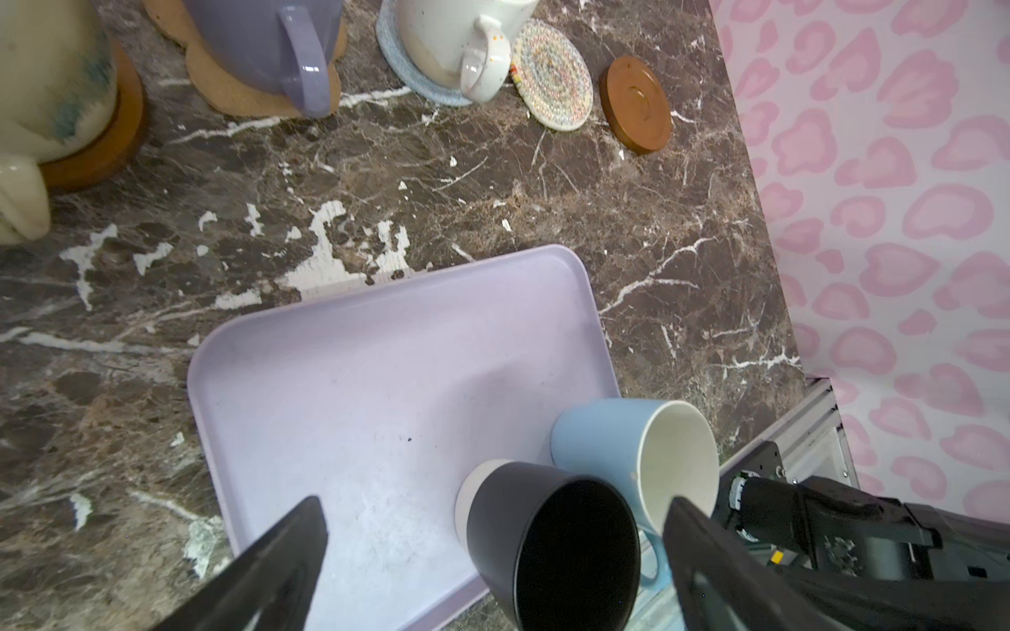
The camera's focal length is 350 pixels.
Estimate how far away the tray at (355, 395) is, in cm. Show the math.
Actual size ≈ 23.4 cm
Opposite edges: (218, 500), (552, 423)
Apparent size = sqrt((552 - 218)^2 + (500 - 423)^2) = 343 px
Depth = focal length * actual size / apparent size = 350 * 23.4 / 343 = 23.9 cm
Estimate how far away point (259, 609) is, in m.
0.069
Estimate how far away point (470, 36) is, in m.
0.243
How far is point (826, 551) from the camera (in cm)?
30.6
